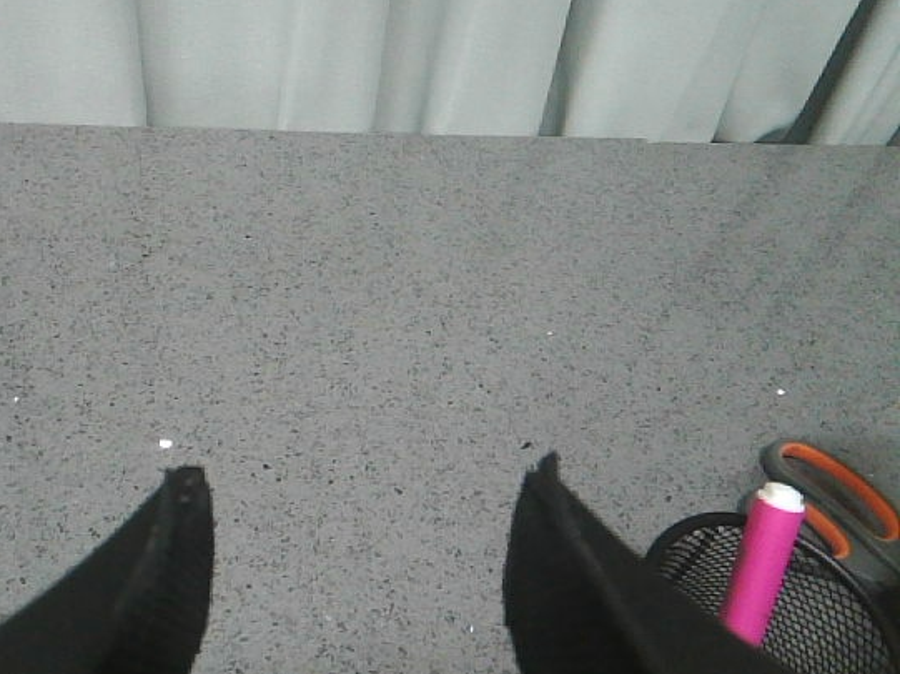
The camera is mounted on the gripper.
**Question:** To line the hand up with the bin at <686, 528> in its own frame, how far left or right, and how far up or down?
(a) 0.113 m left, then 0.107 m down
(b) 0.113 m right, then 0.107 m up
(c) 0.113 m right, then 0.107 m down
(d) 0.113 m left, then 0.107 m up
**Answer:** c

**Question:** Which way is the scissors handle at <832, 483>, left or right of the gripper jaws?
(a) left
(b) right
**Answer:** b

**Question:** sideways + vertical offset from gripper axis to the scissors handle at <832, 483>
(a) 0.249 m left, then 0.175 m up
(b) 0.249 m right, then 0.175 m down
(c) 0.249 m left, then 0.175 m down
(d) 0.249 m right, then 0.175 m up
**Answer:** b

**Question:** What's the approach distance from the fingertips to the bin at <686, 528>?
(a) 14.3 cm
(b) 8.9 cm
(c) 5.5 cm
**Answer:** a

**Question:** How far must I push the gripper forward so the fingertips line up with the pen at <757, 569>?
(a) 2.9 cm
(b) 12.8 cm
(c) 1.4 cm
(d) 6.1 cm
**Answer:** b

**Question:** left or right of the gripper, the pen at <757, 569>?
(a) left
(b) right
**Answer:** b

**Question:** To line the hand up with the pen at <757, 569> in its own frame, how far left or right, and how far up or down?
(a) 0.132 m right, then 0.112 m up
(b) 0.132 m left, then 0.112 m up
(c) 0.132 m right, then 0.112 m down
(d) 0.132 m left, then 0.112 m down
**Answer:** c

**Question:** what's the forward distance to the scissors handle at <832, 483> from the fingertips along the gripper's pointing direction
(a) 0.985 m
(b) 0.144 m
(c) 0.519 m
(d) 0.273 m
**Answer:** d

